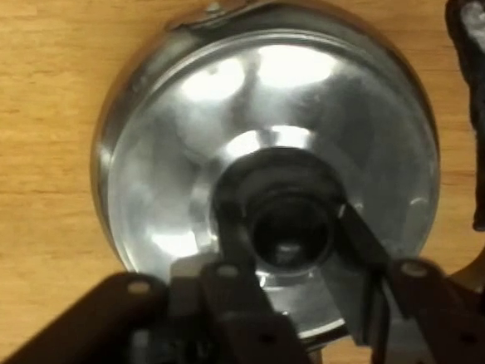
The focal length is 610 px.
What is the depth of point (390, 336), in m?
0.12
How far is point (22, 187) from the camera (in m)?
0.26
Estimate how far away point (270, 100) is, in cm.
16.9
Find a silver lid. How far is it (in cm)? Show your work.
Pixel: (275, 79)
Endpoints: (94, 153), (431, 121)
Apparent span = √((431 - 94)² + (153 - 121)²) = 339 px
Real span ≈ 9.9 cm
Distance = focal length × real span / apparent span = 610 × 9.9 / 339 = 17.8 cm
